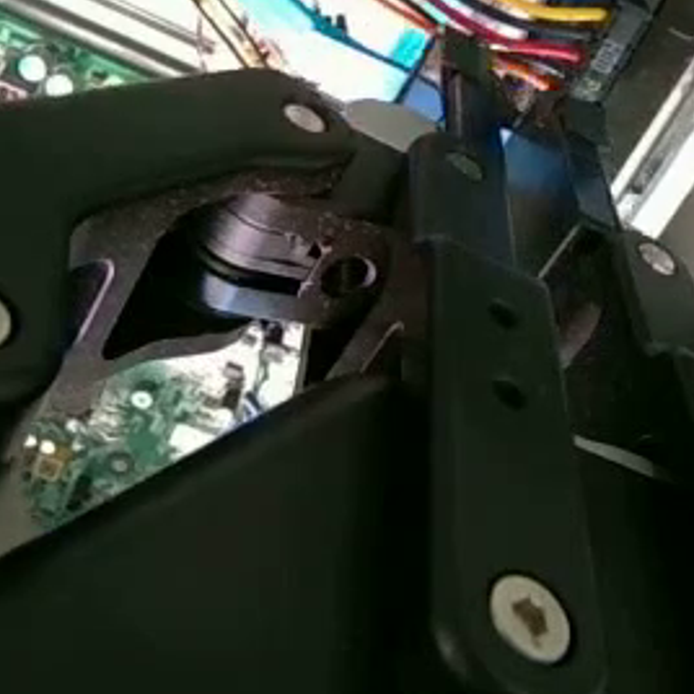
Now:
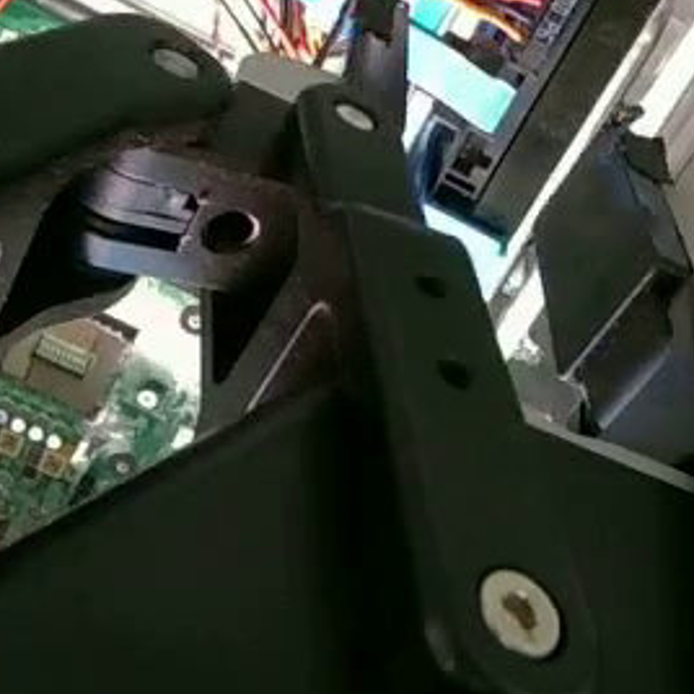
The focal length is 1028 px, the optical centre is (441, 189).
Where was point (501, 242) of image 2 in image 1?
hidden
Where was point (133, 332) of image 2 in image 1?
hidden
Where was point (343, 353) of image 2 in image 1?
on the gripper
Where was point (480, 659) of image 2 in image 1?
on the gripper
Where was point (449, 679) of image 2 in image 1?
on the gripper
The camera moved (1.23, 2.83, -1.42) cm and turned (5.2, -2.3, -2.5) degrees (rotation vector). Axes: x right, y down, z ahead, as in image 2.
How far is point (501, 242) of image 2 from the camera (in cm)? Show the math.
Same point in image 1: hidden, so can't triangulate
Depth ≈ 20.7 cm
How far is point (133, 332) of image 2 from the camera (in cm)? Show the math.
Same point in image 1: hidden, so can't triangulate
Depth ≈ 38.7 cm
